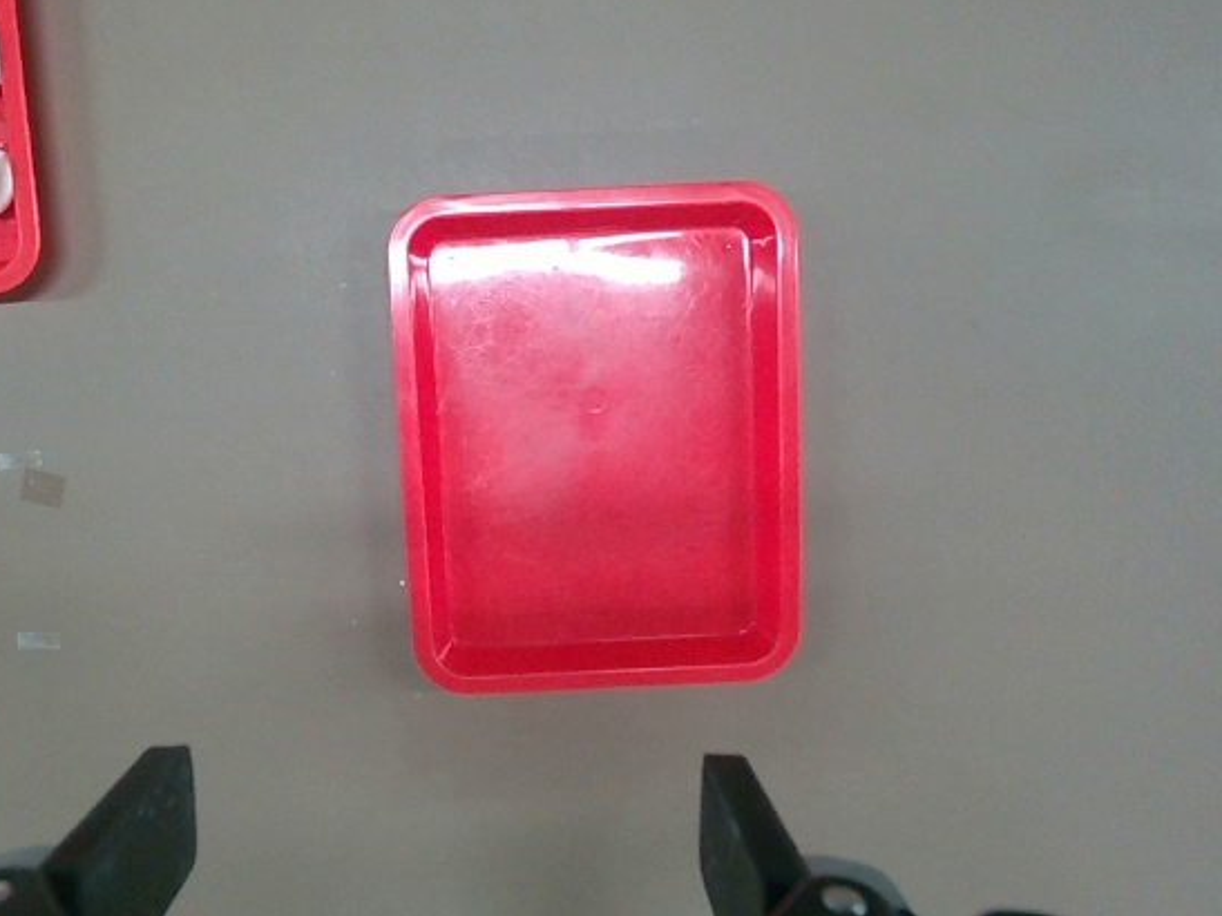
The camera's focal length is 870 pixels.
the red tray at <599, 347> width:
26.0 cm
